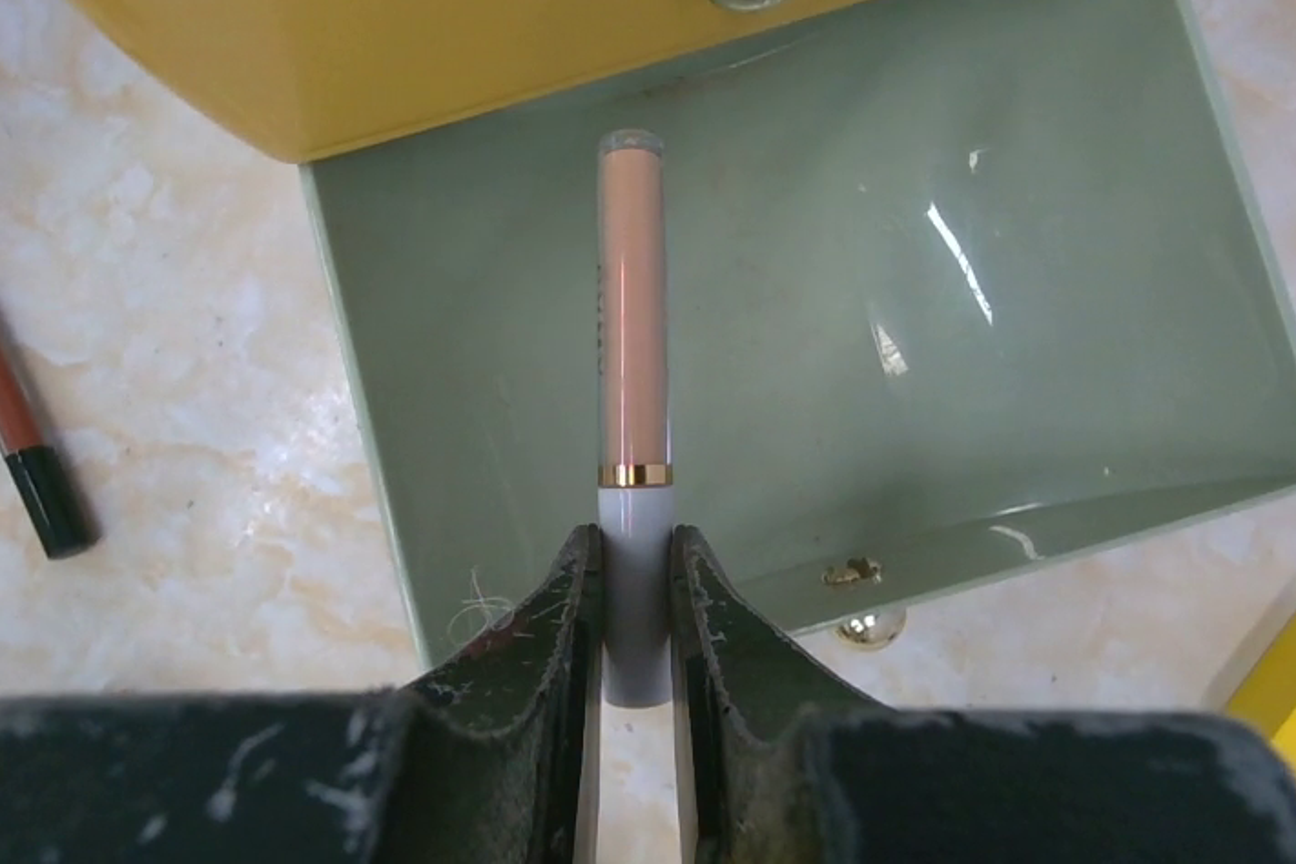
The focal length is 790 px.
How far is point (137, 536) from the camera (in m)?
0.271
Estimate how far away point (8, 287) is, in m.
0.284
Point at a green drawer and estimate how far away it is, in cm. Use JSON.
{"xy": [1021, 318], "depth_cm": 24.3}
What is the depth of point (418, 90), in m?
0.164
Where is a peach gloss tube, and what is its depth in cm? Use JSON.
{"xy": [631, 299], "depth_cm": 15.0}
